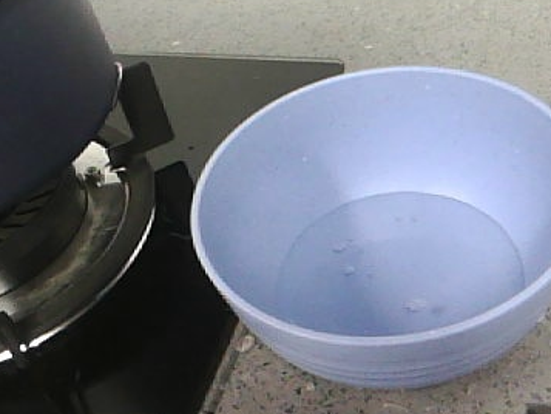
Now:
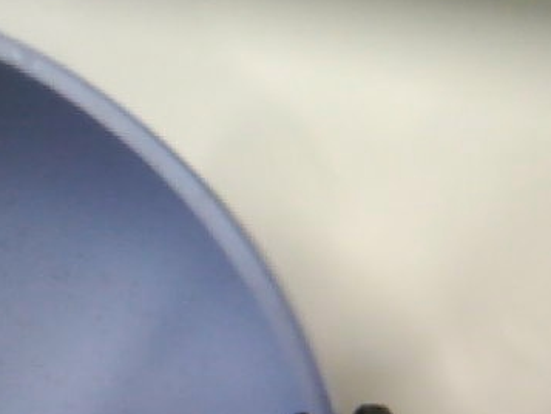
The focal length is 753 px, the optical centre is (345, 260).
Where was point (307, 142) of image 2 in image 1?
out of view
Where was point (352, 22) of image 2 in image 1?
out of view
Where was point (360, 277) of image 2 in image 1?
out of view
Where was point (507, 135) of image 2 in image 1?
out of view
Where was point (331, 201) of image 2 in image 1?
out of view
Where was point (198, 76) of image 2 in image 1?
out of view
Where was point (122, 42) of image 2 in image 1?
out of view
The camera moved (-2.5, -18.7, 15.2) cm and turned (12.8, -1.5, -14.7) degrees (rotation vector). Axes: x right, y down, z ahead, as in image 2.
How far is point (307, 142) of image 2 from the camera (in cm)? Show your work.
In image 1: out of view, so can't triangulate
Depth by eye ≈ 34.7 cm
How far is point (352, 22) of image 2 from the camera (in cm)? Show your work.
In image 1: out of view, so can't triangulate
Depth by eye ≈ 31.3 cm
